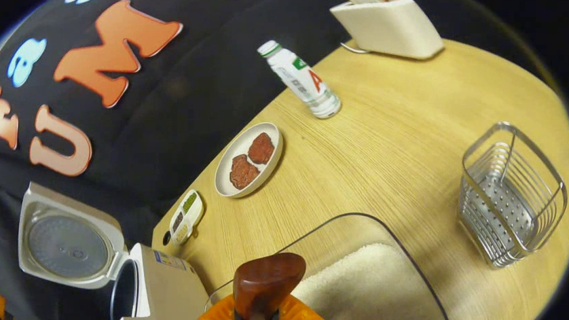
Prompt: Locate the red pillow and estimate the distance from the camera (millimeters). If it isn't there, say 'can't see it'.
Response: can't see it

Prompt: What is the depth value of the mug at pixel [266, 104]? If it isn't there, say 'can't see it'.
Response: can't see it

